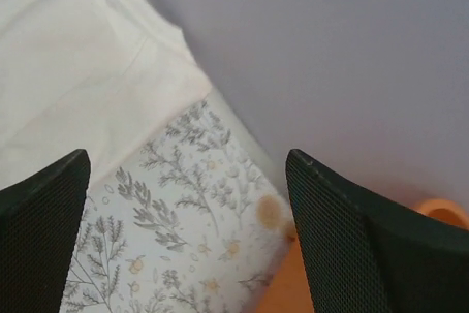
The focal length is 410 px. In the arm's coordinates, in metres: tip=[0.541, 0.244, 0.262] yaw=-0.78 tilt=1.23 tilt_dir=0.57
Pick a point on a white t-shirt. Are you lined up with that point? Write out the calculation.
White t-shirt: at (14, 55)
Going straight down, the gripper lands at: (40, 197)
Offset right in the picture ≈ -0.035 m
Offset up in the picture ≈ 0.125 m
Picture right, in the arm's axes = (cos(yaw), sin(yaw)) = (cos(-0.78), sin(-0.78)) = (0.711, -0.703)
Picture up, in the arm's axes = (-sin(yaw), cos(yaw)) = (0.703, 0.711)
Move = offset right · picture right + offset up · picture up = -0.035 · (0.711, -0.703) + 0.125 · (0.703, 0.711) = (0.063, 0.113) m
Goal = tip + move = (0.541, 0.244) + (0.063, 0.113) = (0.604, 0.357) m
Length of the move = √(0.063² + 0.113²) = 0.129 m
Lined up (within 0.02 m)? 0.129 ≥ 0.02, so no
